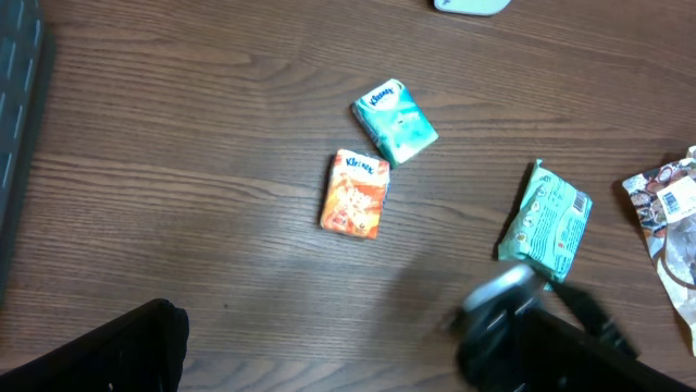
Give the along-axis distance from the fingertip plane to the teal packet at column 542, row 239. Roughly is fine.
Roughly 23 centimeters.
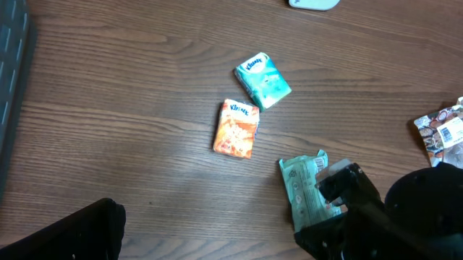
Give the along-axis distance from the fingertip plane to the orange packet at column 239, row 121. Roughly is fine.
Roughly 22 centimeters.
